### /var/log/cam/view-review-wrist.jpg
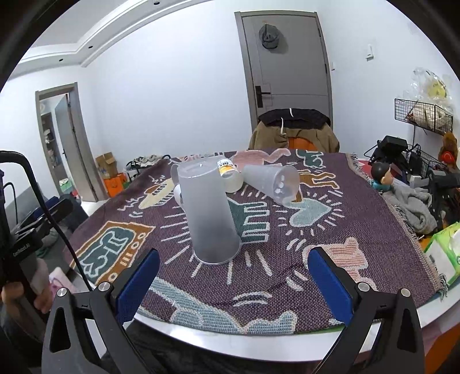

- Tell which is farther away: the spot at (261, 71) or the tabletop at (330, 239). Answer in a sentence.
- The spot at (261, 71), it's more distant.
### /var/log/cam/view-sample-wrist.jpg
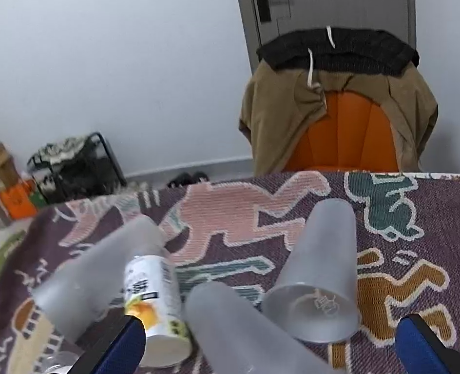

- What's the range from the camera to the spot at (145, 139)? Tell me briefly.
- About 73 inches from the camera.
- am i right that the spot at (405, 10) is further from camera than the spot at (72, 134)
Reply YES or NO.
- NO
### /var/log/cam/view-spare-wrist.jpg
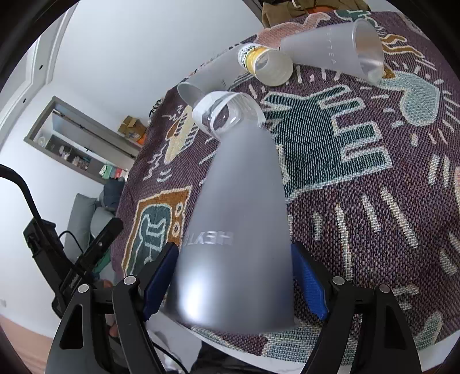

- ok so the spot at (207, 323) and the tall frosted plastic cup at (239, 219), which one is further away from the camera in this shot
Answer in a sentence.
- The farther one is the tall frosted plastic cup at (239, 219).
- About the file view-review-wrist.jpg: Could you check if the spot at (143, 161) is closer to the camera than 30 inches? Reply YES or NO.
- NO
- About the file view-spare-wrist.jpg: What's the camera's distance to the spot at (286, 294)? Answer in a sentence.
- It's roughly 3 inches from the lens.
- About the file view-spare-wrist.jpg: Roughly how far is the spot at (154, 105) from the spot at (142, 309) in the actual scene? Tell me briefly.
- 88 inches
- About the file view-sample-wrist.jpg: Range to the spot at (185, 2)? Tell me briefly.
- Roughly 53 inches from the viewpoint.
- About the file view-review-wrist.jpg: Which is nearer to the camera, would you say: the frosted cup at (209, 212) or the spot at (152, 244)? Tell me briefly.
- Should be the frosted cup at (209, 212).
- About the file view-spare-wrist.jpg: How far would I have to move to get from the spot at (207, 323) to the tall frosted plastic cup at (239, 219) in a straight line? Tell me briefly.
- Somewhere around 2 inches.
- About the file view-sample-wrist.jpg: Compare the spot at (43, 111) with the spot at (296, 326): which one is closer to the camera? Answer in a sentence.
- It looks like the spot at (296, 326) is nearer.
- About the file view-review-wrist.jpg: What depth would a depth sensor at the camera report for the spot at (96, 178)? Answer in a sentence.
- I'd say 88 inches.
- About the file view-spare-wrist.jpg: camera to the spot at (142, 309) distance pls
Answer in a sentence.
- It's roughly 2 inches from the lens.
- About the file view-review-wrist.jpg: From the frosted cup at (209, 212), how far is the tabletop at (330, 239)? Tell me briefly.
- Straight line: 8 inches.
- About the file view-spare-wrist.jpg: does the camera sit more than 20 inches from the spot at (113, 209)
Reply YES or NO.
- YES
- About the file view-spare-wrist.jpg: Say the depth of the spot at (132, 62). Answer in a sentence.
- I'd say 50 inches.
